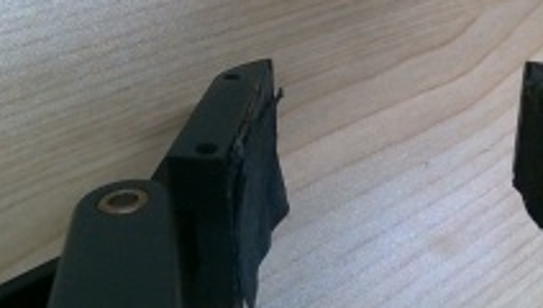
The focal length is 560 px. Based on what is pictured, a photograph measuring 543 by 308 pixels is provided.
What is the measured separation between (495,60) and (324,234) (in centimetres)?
6.8

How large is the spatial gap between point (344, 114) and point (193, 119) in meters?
0.06

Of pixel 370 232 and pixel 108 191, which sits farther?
pixel 370 232

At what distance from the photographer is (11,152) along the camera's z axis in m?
0.11

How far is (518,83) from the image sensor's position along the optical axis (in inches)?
5.91

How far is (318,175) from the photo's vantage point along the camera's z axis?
0.435 feet

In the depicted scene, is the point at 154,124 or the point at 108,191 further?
the point at 154,124

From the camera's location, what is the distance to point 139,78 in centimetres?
11.7

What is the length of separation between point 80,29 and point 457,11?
9.2 centimetres

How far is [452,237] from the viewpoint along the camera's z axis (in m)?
0.15

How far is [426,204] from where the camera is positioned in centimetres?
14.4

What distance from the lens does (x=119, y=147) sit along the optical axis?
0.383ft

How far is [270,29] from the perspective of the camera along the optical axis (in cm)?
12.5

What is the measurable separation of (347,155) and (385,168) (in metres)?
0.01

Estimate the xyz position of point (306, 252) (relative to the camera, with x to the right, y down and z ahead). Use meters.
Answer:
(0.009, 0.023, 0.133)

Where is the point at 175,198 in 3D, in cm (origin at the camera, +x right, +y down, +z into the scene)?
(-1.3, 0.6, 7.8)

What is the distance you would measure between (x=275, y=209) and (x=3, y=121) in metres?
0.05

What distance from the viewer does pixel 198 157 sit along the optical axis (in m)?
0.08

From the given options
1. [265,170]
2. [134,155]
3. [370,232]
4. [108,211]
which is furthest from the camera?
[370,232]

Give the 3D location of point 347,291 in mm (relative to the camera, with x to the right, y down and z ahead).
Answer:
(19, 33, 138)

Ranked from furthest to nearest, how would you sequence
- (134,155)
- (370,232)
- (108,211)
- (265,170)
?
(370,232), (134,155), (265,170), (108,211)

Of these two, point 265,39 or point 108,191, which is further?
point 265,39

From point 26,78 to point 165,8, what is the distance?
29mm
